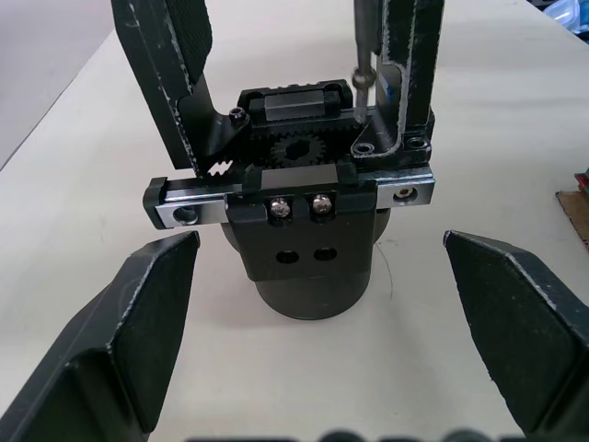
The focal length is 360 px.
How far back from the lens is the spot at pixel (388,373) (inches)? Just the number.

4.6

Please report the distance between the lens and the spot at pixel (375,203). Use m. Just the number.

0.085

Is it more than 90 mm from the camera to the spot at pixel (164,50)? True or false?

false

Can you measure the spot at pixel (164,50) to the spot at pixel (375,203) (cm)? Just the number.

5.4

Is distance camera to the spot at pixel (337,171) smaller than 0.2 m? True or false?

true

